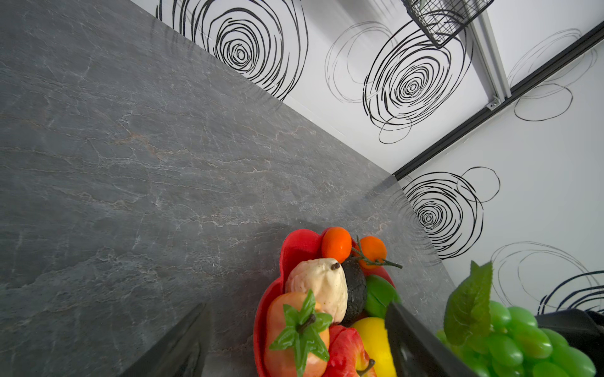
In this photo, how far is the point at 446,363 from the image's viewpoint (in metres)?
0.06

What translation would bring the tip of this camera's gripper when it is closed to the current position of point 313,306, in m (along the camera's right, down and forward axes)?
(0.010, 0.029, 0.064)

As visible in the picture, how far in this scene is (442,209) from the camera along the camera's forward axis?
2.596 feet

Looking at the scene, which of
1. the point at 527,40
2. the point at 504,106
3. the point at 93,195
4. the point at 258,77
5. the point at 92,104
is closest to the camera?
the point at 93,195

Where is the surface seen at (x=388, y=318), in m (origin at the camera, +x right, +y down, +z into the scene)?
(0.038, 0.052, 0.092)

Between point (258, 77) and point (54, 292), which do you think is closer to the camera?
point (54, 292)

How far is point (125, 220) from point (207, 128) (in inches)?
6.67

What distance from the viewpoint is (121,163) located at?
208 mm

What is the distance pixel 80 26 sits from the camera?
26.3cm

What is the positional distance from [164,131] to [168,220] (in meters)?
0.12

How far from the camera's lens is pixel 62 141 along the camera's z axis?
186mm

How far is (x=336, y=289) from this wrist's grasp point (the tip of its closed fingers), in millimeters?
108

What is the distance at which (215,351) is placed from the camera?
177mm

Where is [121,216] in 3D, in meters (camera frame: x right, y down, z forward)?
(-0.157, 0.020, 0.185)

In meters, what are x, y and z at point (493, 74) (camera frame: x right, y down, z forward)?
(0.572, -0.326, 0.623)

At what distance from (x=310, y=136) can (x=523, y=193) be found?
66.9 centimetres

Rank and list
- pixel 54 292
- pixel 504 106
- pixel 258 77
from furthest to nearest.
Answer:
pixel 504 106
pixel 258 77
pixel 54 292

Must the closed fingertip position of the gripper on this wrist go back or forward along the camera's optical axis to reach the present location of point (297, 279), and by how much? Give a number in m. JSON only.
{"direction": "forward", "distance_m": 0.117}

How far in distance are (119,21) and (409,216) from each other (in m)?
0.83

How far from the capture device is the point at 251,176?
32.0 centimetres

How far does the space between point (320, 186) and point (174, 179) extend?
27.4 cm

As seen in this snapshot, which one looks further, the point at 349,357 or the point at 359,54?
the point at 359,54

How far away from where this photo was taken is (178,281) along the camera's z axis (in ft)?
0.61

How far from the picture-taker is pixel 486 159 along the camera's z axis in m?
0.73

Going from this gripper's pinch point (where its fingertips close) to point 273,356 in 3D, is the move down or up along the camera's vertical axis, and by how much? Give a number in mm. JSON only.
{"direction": "down", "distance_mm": 55}

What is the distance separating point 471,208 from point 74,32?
1009 millimetres

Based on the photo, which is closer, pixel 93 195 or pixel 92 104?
pixel 93 195
